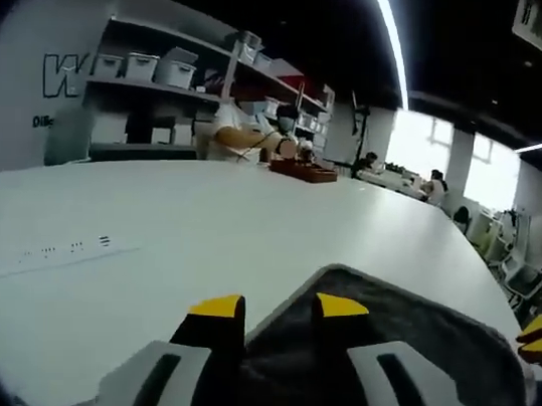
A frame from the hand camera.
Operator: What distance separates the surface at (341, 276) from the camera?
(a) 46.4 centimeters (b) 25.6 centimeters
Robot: (b) 25.6 centimeters
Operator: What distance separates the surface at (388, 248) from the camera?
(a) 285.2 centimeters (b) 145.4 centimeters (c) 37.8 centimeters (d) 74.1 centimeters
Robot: (c) 37.8 centimeters
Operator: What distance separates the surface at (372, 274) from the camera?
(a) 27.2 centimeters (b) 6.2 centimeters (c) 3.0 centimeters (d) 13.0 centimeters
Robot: (a) 27.2 centimeters
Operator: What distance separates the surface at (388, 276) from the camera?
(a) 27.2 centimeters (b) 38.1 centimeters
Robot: (a) 27.2 centimeters
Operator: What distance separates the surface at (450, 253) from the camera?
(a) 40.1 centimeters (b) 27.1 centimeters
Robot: (a) 40.1 centimeters
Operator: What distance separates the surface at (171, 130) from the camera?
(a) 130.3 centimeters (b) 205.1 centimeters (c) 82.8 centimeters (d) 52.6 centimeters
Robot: (b) 205.1 centimeters
